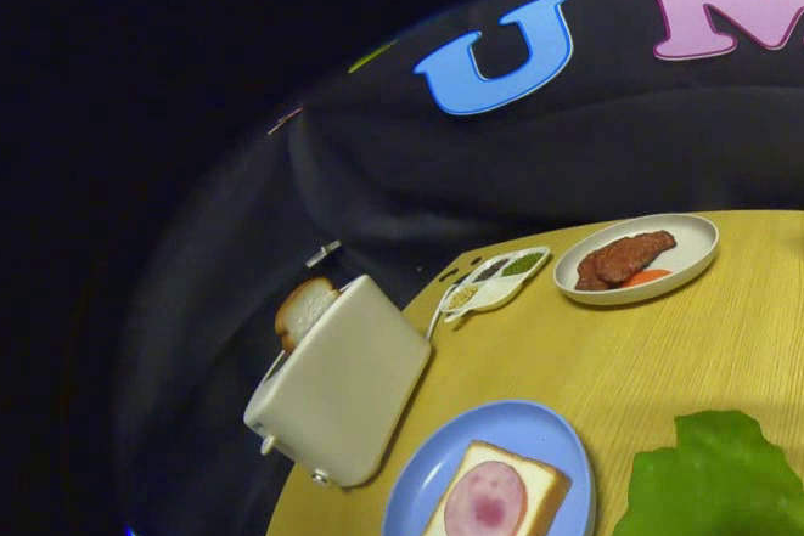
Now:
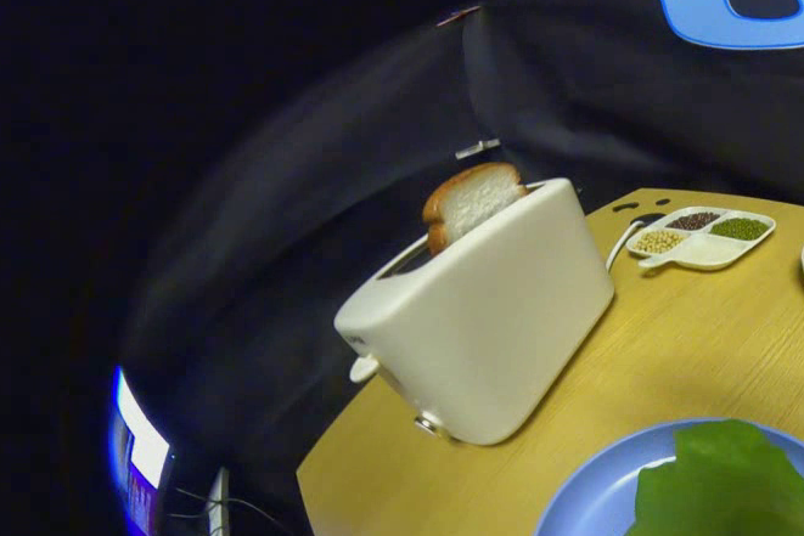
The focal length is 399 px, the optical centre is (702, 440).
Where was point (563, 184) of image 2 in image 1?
[364, 279]
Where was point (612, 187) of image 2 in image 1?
[439, 259]
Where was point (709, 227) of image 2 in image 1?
[501, 272]
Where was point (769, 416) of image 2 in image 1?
[530, 396]
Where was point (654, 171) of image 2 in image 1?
[469, 234]
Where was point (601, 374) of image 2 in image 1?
[428, 408]
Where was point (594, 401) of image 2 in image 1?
[425, 428]
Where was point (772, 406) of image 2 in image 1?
[533, 388]
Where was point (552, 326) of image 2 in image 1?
[385, 383]
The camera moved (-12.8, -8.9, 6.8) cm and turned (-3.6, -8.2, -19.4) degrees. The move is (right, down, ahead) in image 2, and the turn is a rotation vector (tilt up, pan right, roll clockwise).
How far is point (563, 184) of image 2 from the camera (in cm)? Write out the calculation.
Match in image 1: (364, 279)
Lens distortion: too large to triangulate
Estimated depth ≈ 24.1 cm
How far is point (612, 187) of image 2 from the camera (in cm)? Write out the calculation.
Match in image 1: (439, 259)
Lens distortion: too large to triangulate
Estimated depth ≈ 67.3 cm
